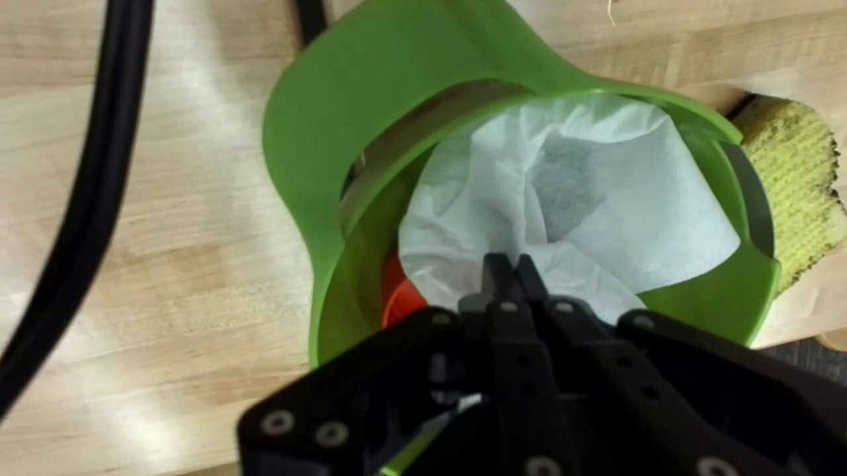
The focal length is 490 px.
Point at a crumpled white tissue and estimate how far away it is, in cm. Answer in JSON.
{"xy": [635, 228], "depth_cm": 18.7}
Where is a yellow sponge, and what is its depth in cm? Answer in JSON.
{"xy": [795, 192], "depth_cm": 25.5}
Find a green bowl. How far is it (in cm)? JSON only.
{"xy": [410, 57], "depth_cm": 13.3}
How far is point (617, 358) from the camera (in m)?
0.099
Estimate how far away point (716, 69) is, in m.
0.245
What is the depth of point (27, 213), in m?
0.206
